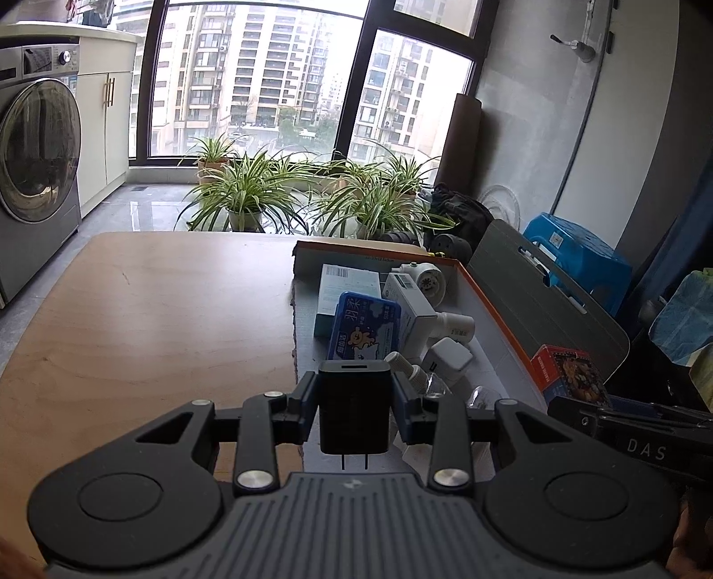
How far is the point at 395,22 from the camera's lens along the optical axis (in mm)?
1345

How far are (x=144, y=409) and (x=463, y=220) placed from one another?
1371 mm

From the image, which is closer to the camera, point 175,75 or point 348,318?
point 348,318

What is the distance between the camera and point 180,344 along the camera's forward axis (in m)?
0.294

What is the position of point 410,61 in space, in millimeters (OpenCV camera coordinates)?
(315, -1411, 1533)

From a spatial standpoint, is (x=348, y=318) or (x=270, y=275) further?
(x=270, y=275)

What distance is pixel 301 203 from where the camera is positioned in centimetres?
143.7

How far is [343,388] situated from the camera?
140mm

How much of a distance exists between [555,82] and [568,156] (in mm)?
395

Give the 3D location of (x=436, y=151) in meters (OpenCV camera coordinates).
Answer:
(0.503, -0.964, 1.892)

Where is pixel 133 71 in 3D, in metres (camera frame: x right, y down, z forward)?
(-1.210, -1.272, 1.164)

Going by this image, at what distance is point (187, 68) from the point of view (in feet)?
4.339

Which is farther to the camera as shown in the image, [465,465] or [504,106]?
[504,106]

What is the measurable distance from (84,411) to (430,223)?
1.320 metres

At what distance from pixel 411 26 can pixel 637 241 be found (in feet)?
5.278

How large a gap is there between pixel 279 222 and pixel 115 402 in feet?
3.644

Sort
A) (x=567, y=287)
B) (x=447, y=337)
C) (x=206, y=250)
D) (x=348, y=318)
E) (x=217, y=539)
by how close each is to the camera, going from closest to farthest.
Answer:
(x=217, y=539), (x=348, y=318), (x=447, y=337), (x=206, y=250), (x=567, y=287)

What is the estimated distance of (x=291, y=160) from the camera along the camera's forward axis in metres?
1.792

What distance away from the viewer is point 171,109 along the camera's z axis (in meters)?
1.443

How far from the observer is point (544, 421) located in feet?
0.265

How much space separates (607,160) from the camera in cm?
88.0

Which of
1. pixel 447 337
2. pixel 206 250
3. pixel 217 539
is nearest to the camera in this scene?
pixel 217 539

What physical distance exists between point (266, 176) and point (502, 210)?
3.708 ft
